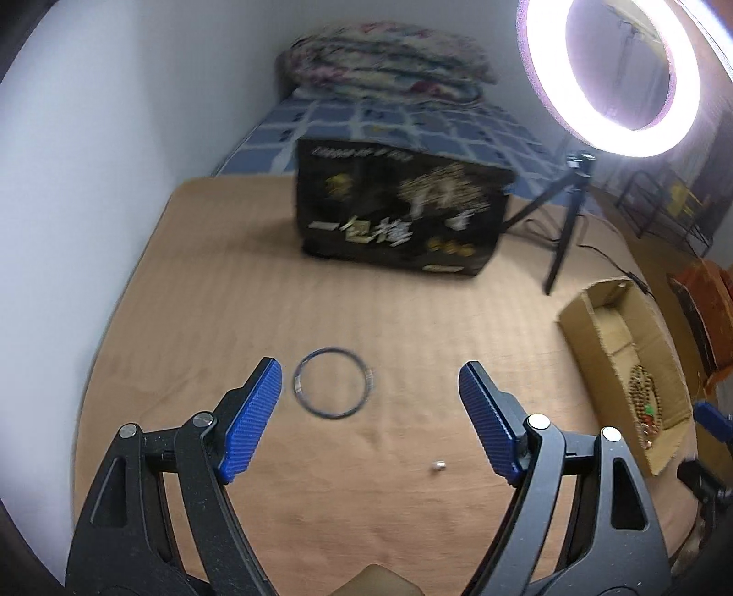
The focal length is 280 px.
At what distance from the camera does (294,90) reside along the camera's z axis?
832 mm

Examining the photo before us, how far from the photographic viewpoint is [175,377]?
8.98 inches

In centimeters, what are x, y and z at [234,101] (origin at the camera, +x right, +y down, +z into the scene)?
(-32.7, -46.0, 52.2)

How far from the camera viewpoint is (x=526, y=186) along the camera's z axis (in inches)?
22.21

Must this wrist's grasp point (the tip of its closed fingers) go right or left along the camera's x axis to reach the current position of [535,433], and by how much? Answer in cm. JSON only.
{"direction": "right", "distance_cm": 5.0}

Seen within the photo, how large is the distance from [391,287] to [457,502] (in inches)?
9.47

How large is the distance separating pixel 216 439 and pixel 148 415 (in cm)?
23.6

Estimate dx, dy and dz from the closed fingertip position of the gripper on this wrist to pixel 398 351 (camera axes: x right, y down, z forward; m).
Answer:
(0.031, 0.027, 0.147)

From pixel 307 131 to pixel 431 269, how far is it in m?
0.536

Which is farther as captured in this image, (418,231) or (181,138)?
(181,138)

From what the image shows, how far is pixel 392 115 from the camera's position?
29.62 inches

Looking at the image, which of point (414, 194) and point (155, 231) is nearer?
point (414, 194)

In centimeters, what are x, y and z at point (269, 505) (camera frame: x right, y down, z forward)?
(-8.2, 18.0, 17.4)

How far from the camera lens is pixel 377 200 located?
11.38 inches

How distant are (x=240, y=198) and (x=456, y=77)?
86.1cm

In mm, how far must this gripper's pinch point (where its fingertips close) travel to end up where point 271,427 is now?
149

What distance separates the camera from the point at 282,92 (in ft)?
2.744

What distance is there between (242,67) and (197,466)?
79.9 cm

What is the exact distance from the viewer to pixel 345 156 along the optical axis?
0.848 feet

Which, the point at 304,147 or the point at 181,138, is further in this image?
the point at 181,138

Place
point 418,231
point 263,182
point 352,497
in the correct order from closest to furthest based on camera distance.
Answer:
1. point 352,497
2. point 418,231
3. point 263,182

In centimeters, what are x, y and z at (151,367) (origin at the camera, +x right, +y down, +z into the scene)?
(-23.1, 8.4, 22.8)

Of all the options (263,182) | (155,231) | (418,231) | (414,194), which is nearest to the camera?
(414,194)

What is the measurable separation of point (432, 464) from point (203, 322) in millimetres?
272

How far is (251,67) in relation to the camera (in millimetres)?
547

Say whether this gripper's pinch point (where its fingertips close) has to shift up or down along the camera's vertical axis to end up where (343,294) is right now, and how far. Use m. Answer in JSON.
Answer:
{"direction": "up", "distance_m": 0.030}

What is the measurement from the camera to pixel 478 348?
286mm
